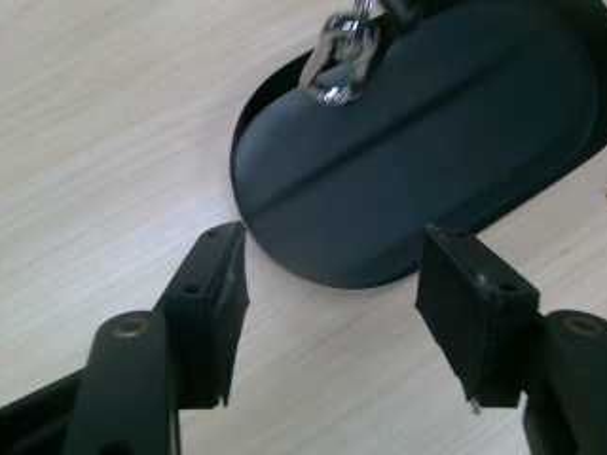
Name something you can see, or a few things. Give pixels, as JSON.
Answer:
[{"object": "key ring", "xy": [338, 57]}]

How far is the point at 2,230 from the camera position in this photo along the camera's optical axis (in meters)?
0.252

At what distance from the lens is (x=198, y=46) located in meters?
0.283

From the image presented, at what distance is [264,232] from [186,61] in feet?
0.425

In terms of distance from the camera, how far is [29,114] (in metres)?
0.263

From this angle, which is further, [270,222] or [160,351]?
[270,222]

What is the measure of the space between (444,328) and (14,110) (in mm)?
295

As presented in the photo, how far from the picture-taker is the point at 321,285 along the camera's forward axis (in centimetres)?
26.5

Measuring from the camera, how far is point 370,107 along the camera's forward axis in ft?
0.950

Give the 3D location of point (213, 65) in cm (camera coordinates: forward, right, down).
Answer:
(28.2, -6.2, -11.2)

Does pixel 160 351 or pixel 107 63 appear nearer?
pixel 160 351

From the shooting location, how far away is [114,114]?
269 mm

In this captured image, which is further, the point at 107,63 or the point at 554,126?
the point at 554,126

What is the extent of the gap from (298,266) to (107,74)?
0.182m

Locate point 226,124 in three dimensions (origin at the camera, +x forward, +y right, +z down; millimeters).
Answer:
(278, -52, -70)

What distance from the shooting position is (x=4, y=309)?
0.807 feet

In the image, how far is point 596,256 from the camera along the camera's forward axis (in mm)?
296

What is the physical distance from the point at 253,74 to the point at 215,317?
9.59 inches
